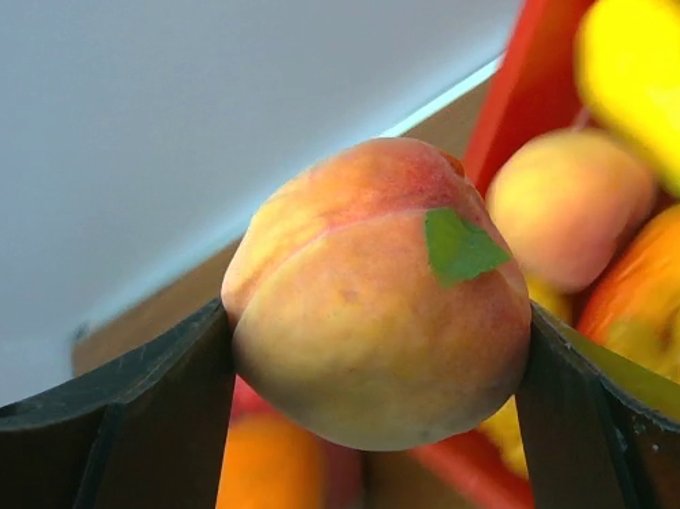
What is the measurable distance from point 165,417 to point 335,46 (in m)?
0.301

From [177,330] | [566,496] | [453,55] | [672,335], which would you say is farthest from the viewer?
[453,55]

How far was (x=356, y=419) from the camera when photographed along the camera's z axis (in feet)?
0.374

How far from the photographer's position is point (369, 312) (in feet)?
0.342

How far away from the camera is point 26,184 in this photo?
42.9 cm

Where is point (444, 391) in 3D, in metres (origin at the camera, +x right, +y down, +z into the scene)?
(0.022, 0.028, 0.110)

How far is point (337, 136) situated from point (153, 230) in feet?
0.738

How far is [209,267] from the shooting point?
1.880 ft

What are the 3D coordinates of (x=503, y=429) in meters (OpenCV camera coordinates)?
(0.082, 0.087, 0.262)

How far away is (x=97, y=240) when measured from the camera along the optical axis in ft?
1.797

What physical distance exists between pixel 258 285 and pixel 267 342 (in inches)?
0.48

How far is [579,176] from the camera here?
0.233m

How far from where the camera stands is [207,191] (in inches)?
19.48

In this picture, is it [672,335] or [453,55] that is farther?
[453,55]

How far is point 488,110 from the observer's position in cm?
27.3

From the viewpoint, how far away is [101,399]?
3.25 inches

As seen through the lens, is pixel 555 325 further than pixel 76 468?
Yes

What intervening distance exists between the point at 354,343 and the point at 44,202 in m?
0.436

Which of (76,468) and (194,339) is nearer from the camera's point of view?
(76,468)

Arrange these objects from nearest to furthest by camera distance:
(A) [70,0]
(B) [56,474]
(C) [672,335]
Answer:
(B) [56,474], (C) [672,335], (A) [70,0]

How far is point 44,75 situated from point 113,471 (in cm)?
31.5

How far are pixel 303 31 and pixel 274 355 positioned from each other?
268 millimetres

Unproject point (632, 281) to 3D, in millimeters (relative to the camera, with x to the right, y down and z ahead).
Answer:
(134, 12, 235)
